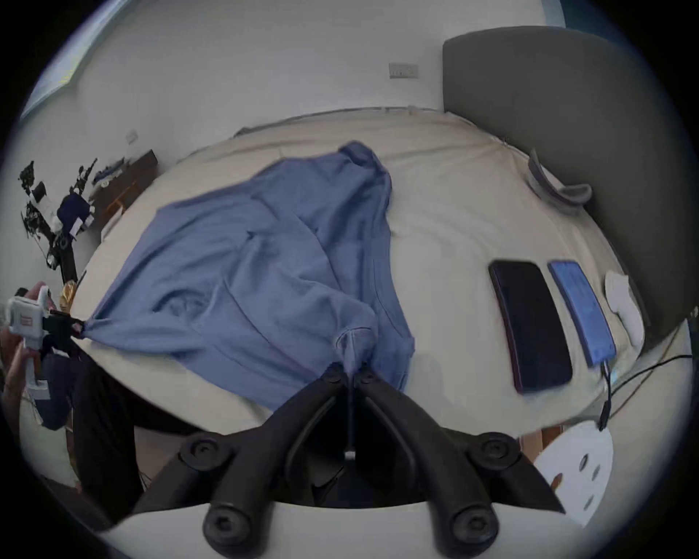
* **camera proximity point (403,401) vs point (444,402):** Point (403,401)
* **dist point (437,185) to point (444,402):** 0.336 metres
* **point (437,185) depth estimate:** 0.325 metres
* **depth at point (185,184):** 0.567 metres
